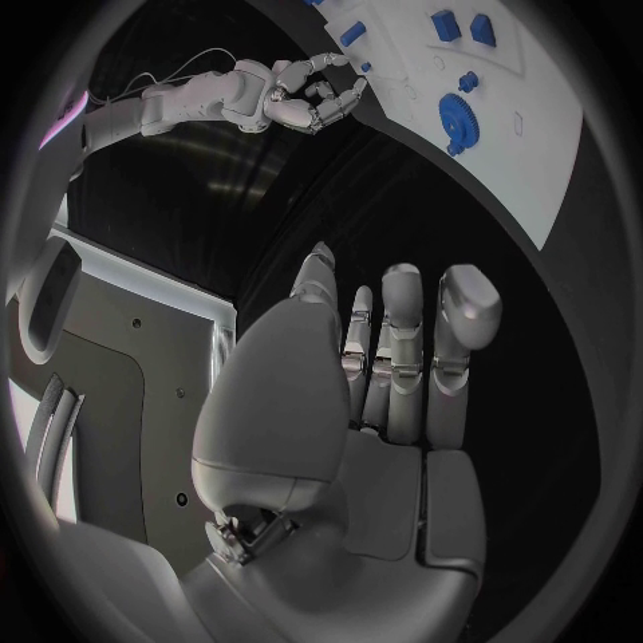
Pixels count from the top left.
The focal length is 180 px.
Operator: How far from the camera would you say the surface at 190,393 is (metres)? Return JSON.
Robot: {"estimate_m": 1.185}
Operator: How far does the surface at 164,279 lie from the point of view of this shot (metres)? Return JSON.
Robot: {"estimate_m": 1.213}
Operator: Estimate the distance that separates the surface at 164,279 and the surface at 438,154. In metres, please. Return JSON.
Robot: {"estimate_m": 1.893}
Operator: Quick one: depth of the surface at 438,154 (metres)? Return JSON.
Robot: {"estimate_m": 0.229}
Operator: What's the range from the camera to the surface at 331,148 (metres)? Return JSON.
Robot: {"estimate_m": 0.877}
Operator: Which is closer: the surface at 180,306, the surface at 398,129? Return JSON.
Robot: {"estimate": "surface at 398,129"}
